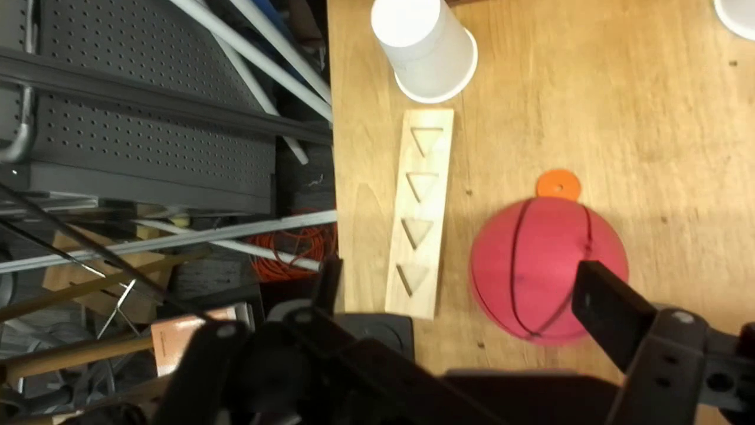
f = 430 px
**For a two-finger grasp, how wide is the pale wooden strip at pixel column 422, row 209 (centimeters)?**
5.3 cm

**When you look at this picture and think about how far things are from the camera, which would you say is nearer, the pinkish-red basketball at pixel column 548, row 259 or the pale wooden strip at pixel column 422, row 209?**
the pinkish-red basketball

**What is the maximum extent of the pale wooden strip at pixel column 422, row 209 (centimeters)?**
21.0 cm

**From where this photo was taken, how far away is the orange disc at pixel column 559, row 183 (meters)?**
0.397 m

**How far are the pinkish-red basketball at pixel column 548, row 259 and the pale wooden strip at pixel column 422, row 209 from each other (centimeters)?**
13.1 cm

